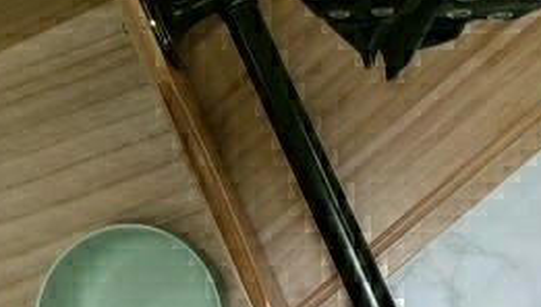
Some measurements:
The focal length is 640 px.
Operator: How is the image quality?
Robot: The image is low resolution, with blocky compression artifacts.
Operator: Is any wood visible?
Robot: Yes, it is
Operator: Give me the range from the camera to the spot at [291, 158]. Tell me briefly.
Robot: Around 369 mm.
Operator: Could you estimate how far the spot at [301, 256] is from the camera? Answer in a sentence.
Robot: The spot at [301, 256] sits about 428 mm away.
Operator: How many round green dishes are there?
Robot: Just one
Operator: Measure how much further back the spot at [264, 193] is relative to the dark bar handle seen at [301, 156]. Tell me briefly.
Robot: 68 mm more distance.
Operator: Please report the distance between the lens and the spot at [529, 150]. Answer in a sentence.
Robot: The spot at [529, 150] sits about 431 mm away.
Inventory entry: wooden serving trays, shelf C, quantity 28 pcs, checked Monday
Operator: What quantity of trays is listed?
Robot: 28 pcs
